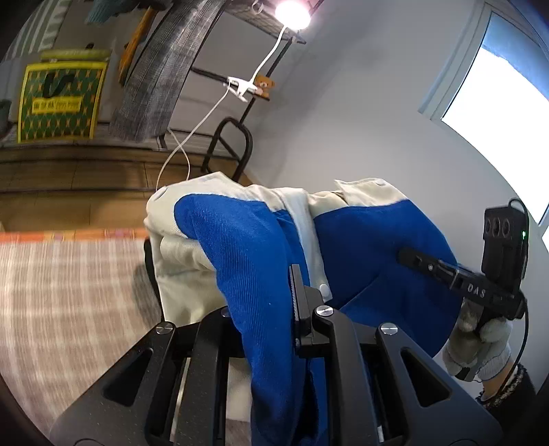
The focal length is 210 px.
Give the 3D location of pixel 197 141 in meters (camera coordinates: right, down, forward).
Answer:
(-0.435, -0.431, 1.078)

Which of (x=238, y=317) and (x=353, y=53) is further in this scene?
(x=353, y=53)

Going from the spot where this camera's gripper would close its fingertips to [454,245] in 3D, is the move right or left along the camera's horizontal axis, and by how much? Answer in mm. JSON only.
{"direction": "right", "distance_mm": 773}

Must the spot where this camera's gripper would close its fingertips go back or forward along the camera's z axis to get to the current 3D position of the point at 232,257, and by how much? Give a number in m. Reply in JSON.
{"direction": "back", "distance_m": 0.045}

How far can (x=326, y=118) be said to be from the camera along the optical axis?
3.426 feet

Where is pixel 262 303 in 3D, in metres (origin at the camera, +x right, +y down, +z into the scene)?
(-0.005, 0.033, 0.077)

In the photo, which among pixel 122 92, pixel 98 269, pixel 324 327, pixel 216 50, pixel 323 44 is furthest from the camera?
pixel 323 44

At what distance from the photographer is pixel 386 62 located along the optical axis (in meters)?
0.79

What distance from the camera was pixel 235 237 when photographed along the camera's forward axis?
90 mm

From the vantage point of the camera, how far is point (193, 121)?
3.339ft

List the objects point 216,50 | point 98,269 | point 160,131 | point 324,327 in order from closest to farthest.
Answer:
point 324,327 < point 98,269 < point 160,131 < point 216,50

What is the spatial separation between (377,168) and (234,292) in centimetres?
98.3

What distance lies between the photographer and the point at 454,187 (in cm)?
66.1

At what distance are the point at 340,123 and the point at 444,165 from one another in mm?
573

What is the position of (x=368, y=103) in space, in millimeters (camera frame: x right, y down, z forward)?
(475, -585, 888)

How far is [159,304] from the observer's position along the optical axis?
24.2 centimetres

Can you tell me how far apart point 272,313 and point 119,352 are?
233 millimetres

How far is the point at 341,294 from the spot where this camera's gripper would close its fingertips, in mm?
84

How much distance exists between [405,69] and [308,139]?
0.70m

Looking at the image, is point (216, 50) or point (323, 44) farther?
point (323, 44)

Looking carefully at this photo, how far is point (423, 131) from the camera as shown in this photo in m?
0.73

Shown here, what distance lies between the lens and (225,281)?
0.08 metres

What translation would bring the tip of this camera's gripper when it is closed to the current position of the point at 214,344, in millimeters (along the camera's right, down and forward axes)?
(-20, 8, -70)

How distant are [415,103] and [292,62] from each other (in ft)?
2.74

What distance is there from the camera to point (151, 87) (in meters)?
0.41

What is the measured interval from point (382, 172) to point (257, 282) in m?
0.97

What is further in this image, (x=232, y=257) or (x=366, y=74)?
(x=366, y=74)
